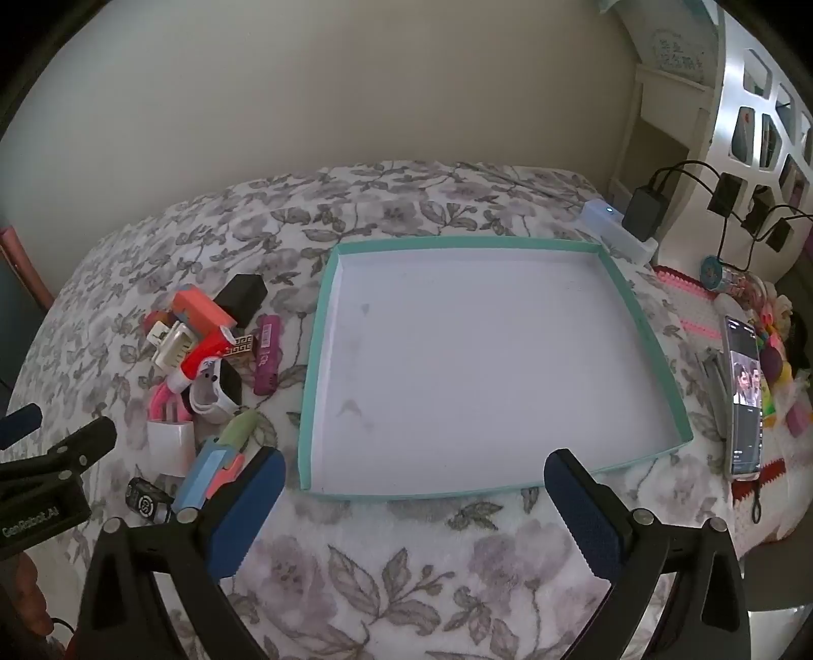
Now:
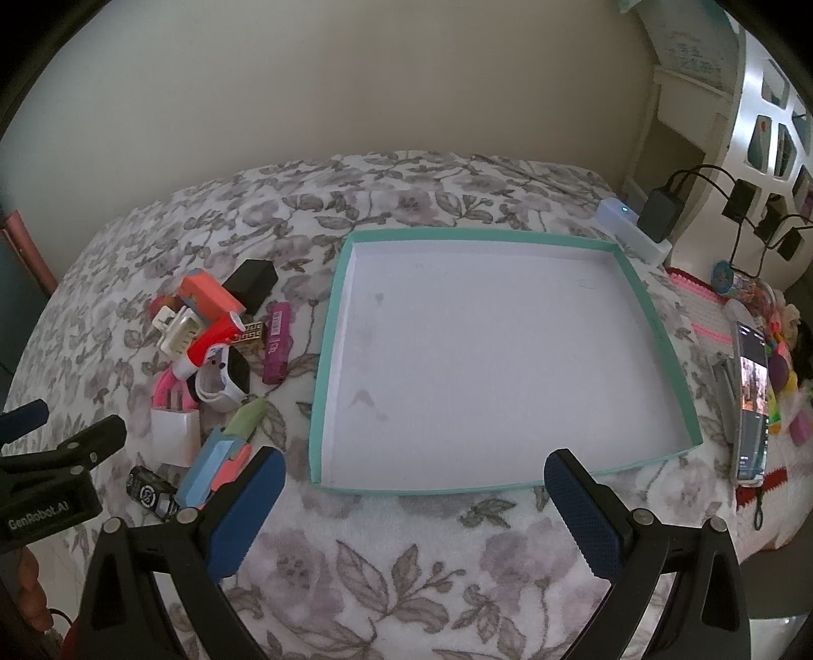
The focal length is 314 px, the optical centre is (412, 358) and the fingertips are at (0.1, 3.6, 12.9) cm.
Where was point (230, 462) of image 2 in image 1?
[224, 471]
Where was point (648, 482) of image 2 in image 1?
[638, 480]
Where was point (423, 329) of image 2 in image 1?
[408, 338]
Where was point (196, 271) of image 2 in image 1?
[188, 287]
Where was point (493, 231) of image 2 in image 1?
[477, 237]
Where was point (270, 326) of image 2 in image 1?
[260, 339]
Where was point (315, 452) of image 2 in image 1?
[304, 460]
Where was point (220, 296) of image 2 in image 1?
[211, 311]
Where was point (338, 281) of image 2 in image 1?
[324, 292]
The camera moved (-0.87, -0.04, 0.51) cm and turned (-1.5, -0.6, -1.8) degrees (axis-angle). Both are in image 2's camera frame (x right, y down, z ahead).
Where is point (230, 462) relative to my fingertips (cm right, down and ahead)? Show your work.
In image 1: (224, 471)
Lens distortion: too large to triangulate
Depth by eye: about 18.1 cm
Right of the camera: about -12.5 cm
Down from the camera: about 7.2 cm
From the fingertips = (right, down, depth) - fingertips = (-12.5, 7.2, 18.1) - (0.1, 3.6, 12.9) = (-12.6, 3.6, 5.2) cm
If I closed now, would that point be between the fingertips? no
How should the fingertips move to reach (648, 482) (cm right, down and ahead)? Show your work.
In image 1: (638, 480)
Lens distortion: too large to triangulate
Depth by eye: about 17.8 cm
Right of the camera: about 18.4 cm
Down from the camera: about 9.7 cm
From the fingertips = (right, down, depth) - fingertips = (18.4, 9.7, 17.8) - (0.1, 3.6, 12.9) = (18.3, 6.1, 4.9) cm
If I closed now, would that point be between the fingertips? no
